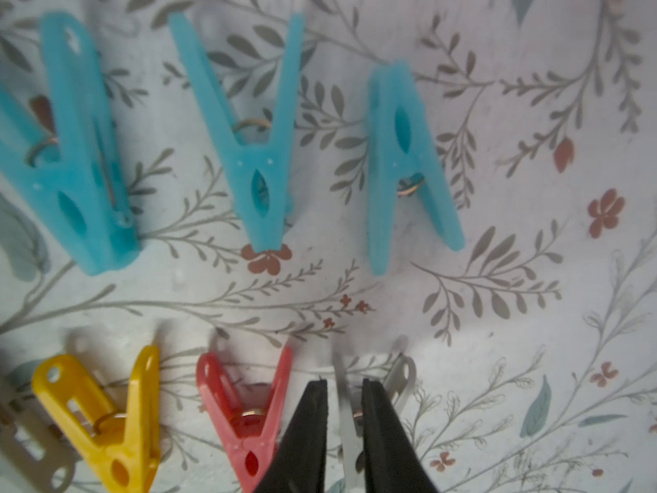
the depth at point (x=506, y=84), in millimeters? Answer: Around 83 mm
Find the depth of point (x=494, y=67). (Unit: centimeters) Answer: Around 8.1 cm
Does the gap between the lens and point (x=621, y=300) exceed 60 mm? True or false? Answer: True
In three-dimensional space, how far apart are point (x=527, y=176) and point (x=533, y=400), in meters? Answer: Around 0.102 m
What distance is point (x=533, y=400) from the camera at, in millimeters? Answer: Around 127 mm
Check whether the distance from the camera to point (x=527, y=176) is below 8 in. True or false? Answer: True
